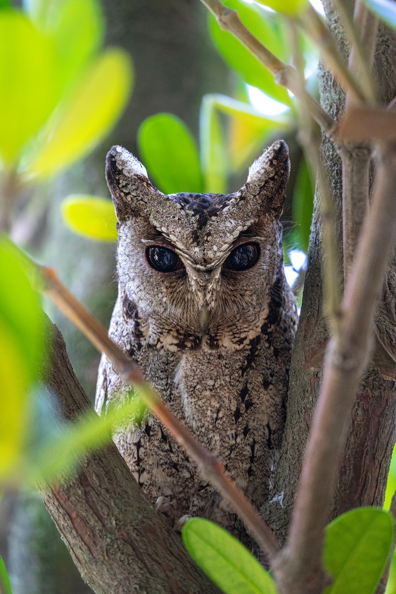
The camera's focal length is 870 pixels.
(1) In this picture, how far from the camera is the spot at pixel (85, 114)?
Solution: 35 centimeters
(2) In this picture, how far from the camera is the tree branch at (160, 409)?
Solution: 42 centimeters
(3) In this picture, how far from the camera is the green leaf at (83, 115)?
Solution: 35 centimeters
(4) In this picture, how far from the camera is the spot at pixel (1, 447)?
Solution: 36 centimeters
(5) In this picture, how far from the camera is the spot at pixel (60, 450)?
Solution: 38 centimeters
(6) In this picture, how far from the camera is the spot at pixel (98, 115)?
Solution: 35 centimeters
